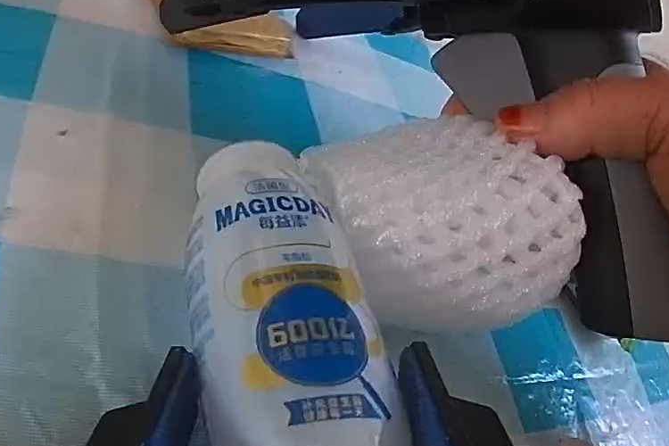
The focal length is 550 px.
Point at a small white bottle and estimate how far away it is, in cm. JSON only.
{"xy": [304, 417], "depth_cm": 9.6}
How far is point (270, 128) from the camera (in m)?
0.210
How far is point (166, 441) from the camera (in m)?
0.088
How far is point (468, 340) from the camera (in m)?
0.190
